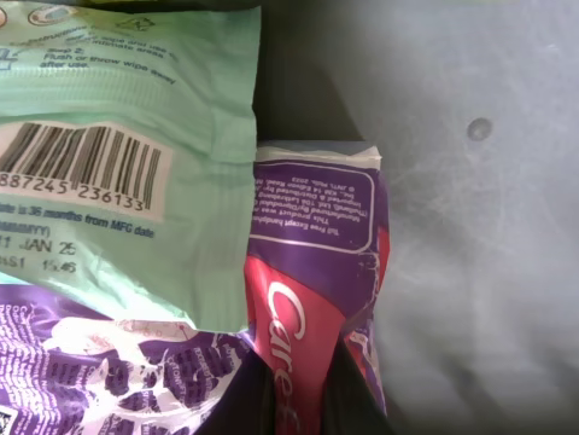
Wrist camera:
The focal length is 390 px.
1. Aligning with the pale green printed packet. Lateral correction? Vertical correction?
3.6 centimeters left, 5.7 centimeters up
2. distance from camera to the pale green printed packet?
about 6.9 centimeters
